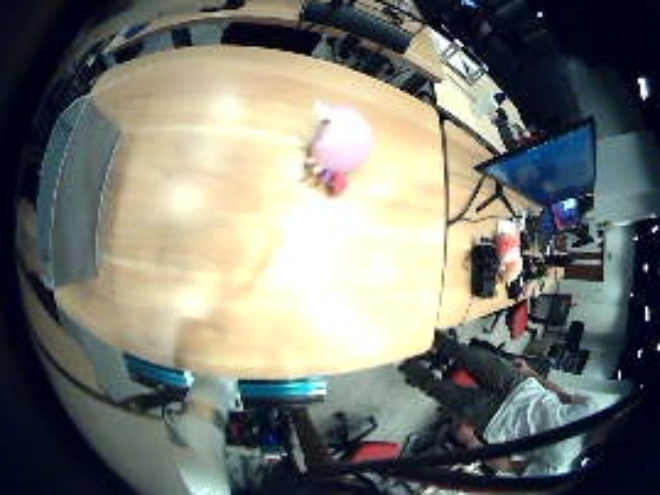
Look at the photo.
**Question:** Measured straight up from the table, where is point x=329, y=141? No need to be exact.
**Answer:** 8 centimetres

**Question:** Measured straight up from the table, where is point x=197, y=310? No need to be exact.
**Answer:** 0 centimetres

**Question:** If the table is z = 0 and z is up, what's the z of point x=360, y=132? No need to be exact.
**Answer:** 9 centimetres

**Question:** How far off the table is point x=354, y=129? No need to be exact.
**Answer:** 9 centimetres

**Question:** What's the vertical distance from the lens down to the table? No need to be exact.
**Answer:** 34 centimetres

